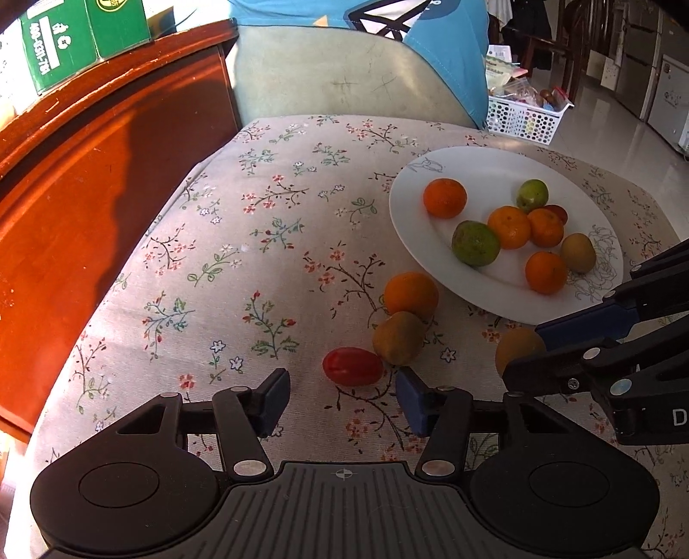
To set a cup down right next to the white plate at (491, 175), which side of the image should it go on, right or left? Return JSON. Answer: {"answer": "right"}
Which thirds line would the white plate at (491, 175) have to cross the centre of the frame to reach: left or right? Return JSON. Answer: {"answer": "left"}
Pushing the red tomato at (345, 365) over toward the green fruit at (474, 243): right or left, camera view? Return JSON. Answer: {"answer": "right"}
